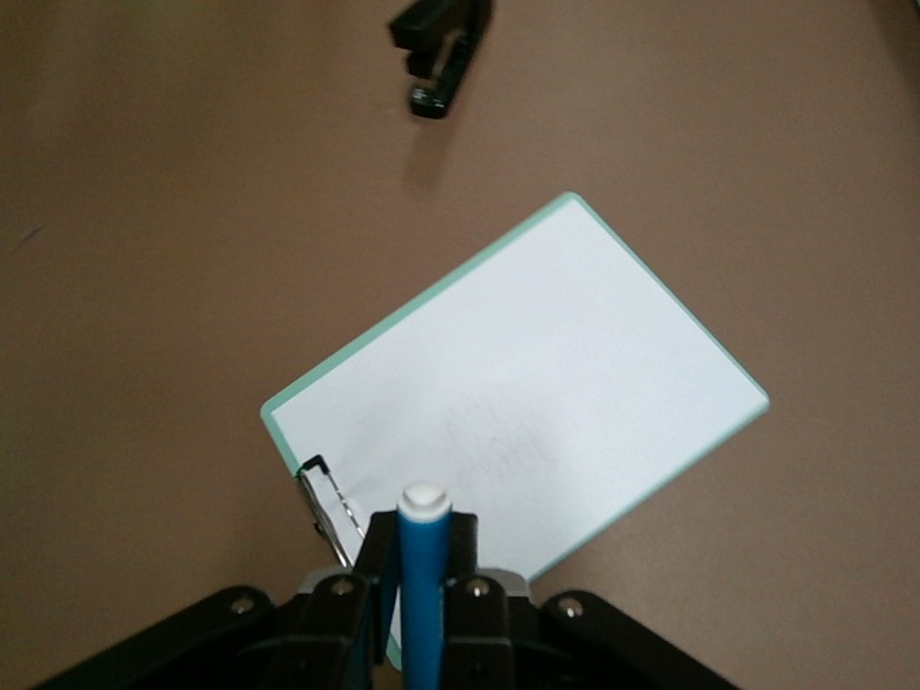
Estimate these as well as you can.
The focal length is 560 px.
### Hey, how wide's the clipboard?
1) 0.31 metres 2) 0.50 metres
1

### Of the two, the clipboard and the blue marker, which one is farther back?
1) the clipboard 2) the blue marker
1

